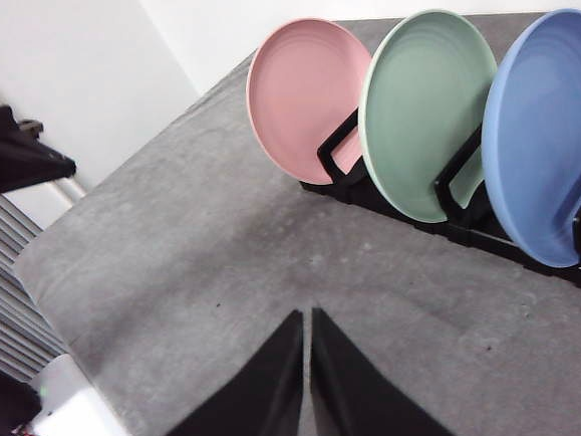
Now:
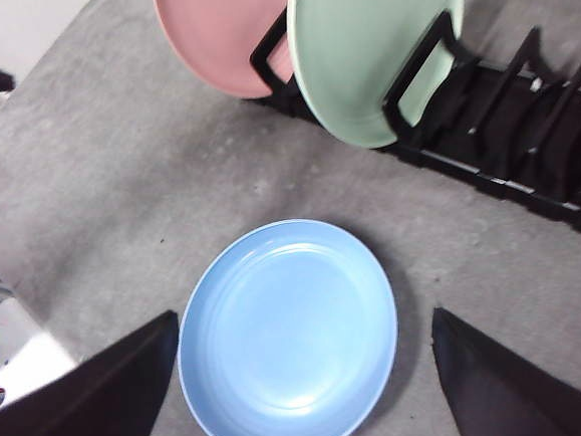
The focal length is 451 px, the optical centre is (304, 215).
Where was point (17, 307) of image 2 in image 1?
[70, 362]
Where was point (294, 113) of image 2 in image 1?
[351, 200]
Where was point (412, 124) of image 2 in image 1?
[462, 206]
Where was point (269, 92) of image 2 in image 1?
[330, 181]
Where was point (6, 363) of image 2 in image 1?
[49, 414]
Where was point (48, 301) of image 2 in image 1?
[101, 358]
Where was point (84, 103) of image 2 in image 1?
[163, 191]
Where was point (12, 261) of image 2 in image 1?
[73, 320]
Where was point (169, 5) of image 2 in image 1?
[257, 104]
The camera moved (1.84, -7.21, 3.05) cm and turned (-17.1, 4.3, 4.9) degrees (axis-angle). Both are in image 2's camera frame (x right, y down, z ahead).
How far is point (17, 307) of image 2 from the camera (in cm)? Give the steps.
Same point in image 1: (70, 362)
Lens distortion: small
Without the rotation = (70, 362) rotated by (17.1, -4.3, -4.9) degrees = (48, 246)
Parallax in y = 246 - 307 = -61 px
Pixels from centre = 246 - 215 = 31 px
Depth = (focal length * move down - pixels from centre * move ahead) / parallax = (451 * (-7.21) - 31 * 3.05) / (-61) = (-3251.71 - 94.55) / (-61) = -3346.26 / (-61) = 54.9 cm
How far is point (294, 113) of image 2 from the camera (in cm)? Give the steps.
Same point in image 1: (351, 200)
Lens distortion: small
Without the rotation = (351, 200) rotated by (17.1, -4.3, -4.9) degrees = (311, 57)
Parallax in y = 57 - 113 = -56 px
Pixels from centre = 57 - 215 = -158 px
Depth = (focal length * move down - pixels from centre * move ahead) / parallax = (451 * (-7.21) - (-158) * 3.05) / (-56) = (-3251.71 - (-481.9)) / (-56) = -2769.81 / (-56) = 49.5 cm
